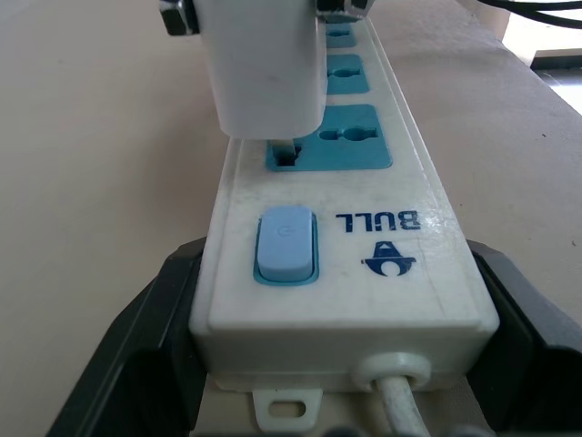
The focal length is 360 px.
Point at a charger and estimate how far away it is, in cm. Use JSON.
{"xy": [266, 64], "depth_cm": 6.8}
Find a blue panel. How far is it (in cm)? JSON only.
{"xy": [329, 138], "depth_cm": 10.3}
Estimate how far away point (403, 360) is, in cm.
6.7
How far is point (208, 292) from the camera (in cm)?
6.8
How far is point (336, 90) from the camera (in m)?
0.116
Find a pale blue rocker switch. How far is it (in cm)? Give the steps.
Pixel: (285, 244)
Edge pixels: (258, 244), (313, 244)
Size in pixels = 313 - 258 = 55 px
Real size ≈ 1.1 cm
Depth = focal length · real size / size in pixels = 360 · 1.1 / 55 = 7.2 cm
